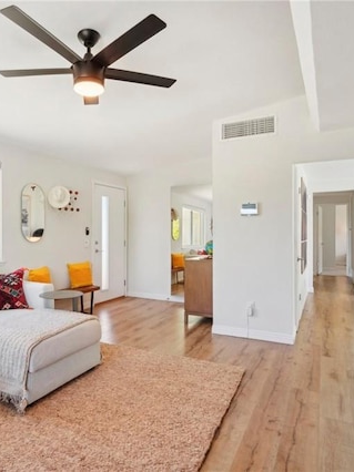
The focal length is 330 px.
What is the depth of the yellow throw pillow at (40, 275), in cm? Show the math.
Edge pixels: (27, 274), (51, 274)
Physical size ≈ 31.4 cm
Apparent size = 51 - 27 = 24 px
Depth = focal length · physical size / apparent size = 330 · 31.4 / 24 = 431.8 cm
